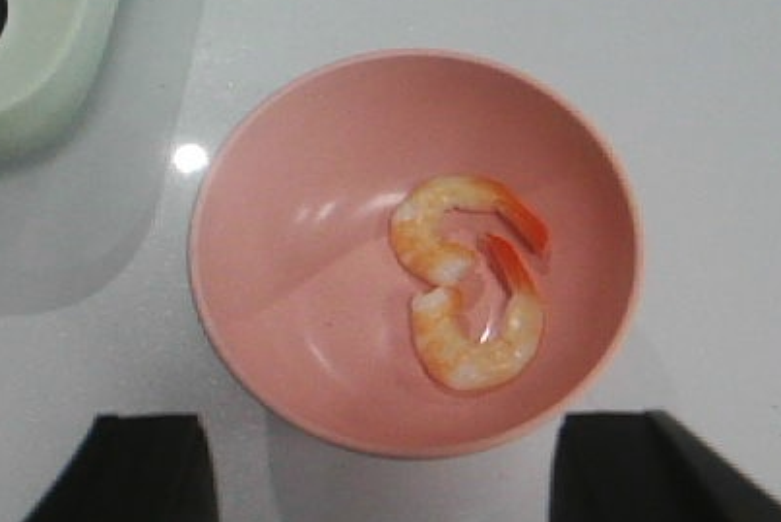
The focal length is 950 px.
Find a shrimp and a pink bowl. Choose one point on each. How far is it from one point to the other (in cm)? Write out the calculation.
Shrimp: pixel (458, 361), depth ≈ 31.4 cm
Pink bowl: pixel (303, 290), depth ≈ 33.0 cm
Gap across the image ≈ 5.7 cm
Depth gap = 33.0 − 31.4 = 1.6 cm
Total distance = √(gap across the image² + depth gap²) = √(5.7² + 1.6²) = 5.9 cm
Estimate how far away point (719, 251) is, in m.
0.343
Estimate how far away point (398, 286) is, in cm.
33.4
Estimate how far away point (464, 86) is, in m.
0.319
